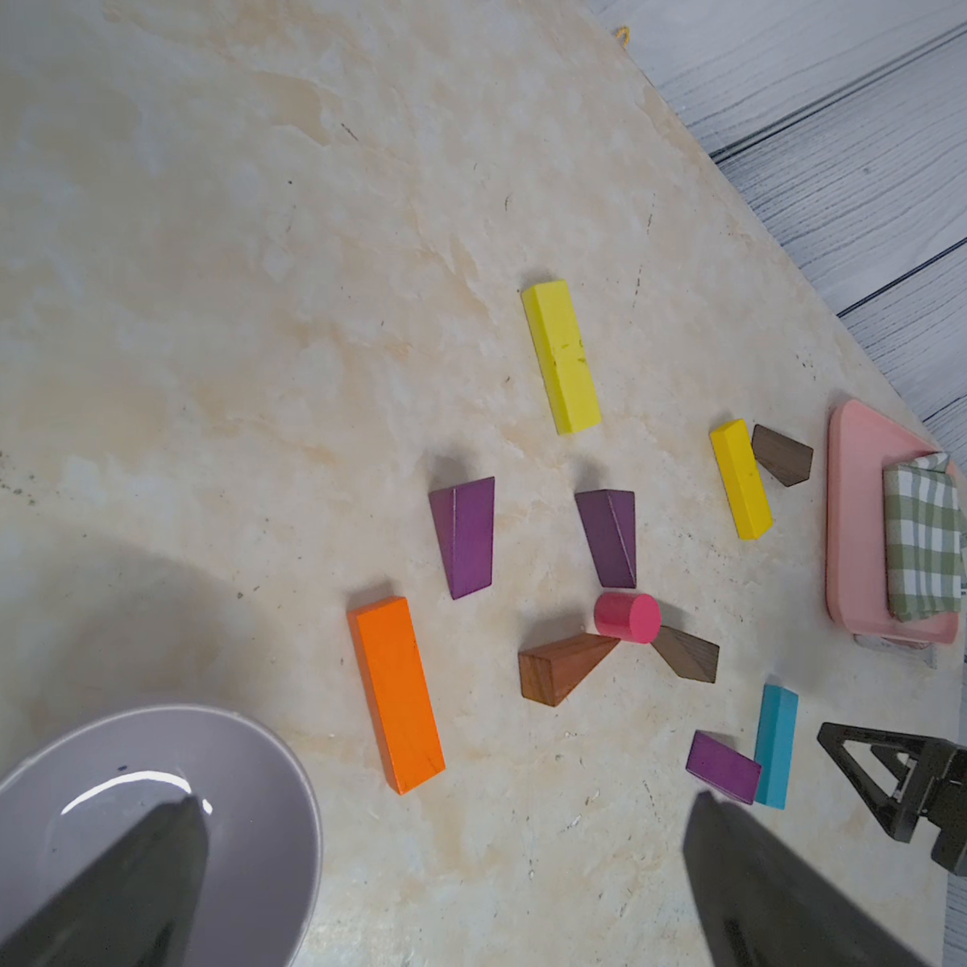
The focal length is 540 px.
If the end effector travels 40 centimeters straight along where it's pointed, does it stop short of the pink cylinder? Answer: no
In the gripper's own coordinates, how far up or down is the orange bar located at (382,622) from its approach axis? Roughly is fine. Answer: It's 8 centimeters down in the gripper's frame.
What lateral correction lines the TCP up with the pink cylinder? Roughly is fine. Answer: Something like 12 centimeters right.
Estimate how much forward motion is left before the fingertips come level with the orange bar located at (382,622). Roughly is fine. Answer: I'd say 16 centimeters.
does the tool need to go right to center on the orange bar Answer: no
